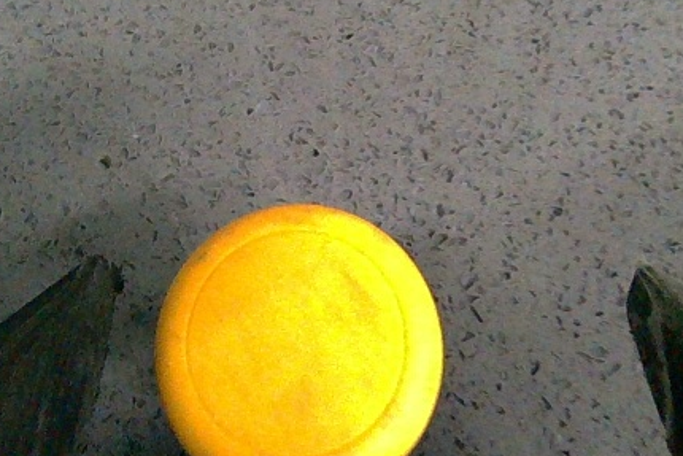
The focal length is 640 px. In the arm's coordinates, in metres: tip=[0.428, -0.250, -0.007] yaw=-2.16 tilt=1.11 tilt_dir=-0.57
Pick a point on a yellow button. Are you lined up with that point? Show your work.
Yellow button: at (300, 355)
Spot straight below the gripper: (363, 281)
Error right in the picture ≈ -0.009 m
Error up in the picture ≈ -0.017 m
Picture right, in the arm's axes = (cos(yaw), sin(yaw)) = (cos(-2.16), sin(-2.16)) = (-0.556, -0.831)
Picture up, in the arm's axes = (-sin(yaw), cos(yaw)) = (0.831, -0.556)
Move = error right * picture right + error up * picture up = -0.009 * (-0.556, -0.831) + (-0.017) * (0.831, -0.556) = (-0.009, 0.017) m
Target = tip + move = (0.428, -0.250) + (-0.009, 0.017) = (0.419, -0.233) m
Distance to move = sqrt((-0.009)^2 + 0.017^2) = 0.019 m
Lined up (within 0.02 m)? 0.019 < 0.02, so yes
